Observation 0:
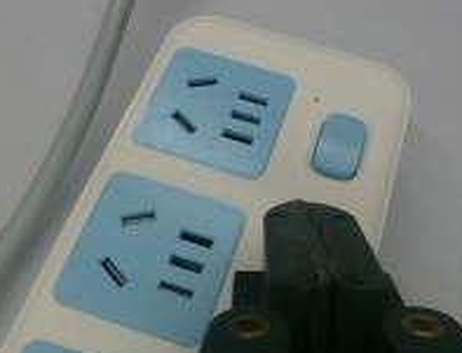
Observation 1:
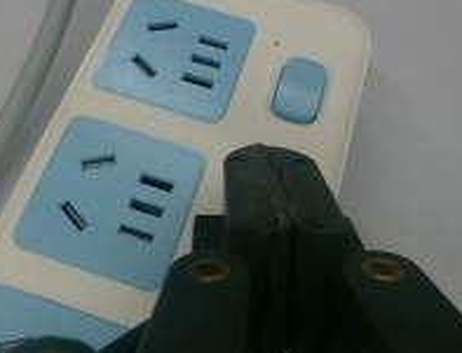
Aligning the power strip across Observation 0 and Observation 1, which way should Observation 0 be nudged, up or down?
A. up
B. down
A

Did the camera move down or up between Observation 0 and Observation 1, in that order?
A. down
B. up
A

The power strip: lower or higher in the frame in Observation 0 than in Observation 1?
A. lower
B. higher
A

